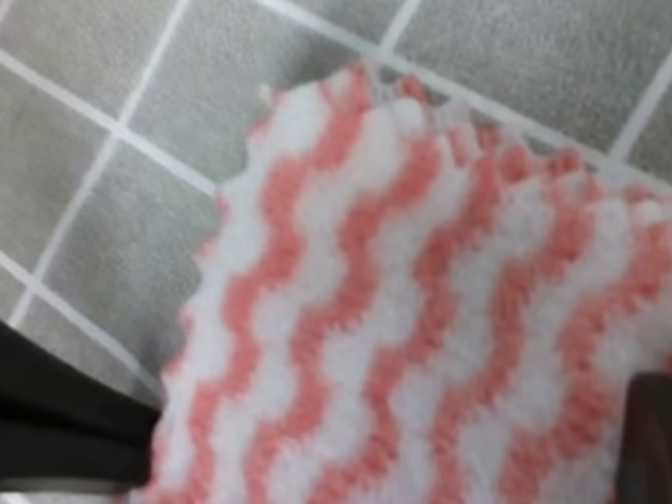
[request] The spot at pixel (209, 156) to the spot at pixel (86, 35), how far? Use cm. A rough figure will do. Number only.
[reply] 4
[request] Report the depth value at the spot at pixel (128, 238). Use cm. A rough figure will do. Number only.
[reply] 18
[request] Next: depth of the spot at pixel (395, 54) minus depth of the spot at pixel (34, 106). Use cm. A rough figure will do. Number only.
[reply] -4
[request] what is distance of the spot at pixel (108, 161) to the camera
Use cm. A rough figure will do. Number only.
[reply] 19
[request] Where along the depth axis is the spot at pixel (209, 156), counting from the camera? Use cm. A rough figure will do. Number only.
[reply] 18
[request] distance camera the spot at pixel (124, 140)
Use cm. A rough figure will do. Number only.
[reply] 19
